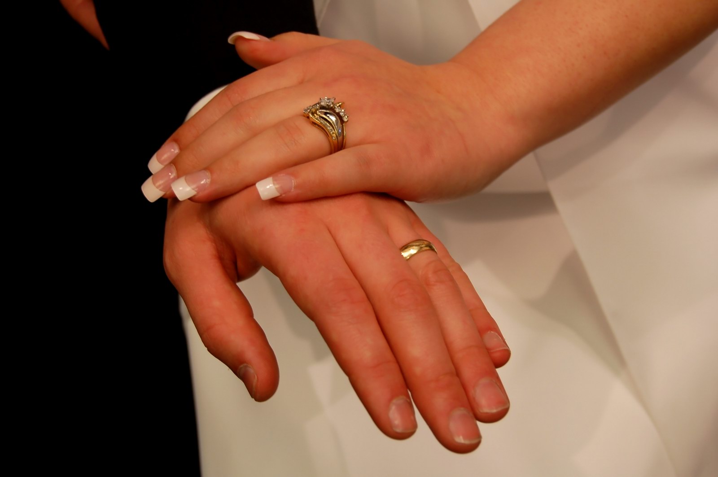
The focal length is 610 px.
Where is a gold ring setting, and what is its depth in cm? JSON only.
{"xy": [330, 120], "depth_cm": 23.7}
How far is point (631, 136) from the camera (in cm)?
29.3
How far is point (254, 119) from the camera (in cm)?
24.2
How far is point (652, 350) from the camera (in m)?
0.260
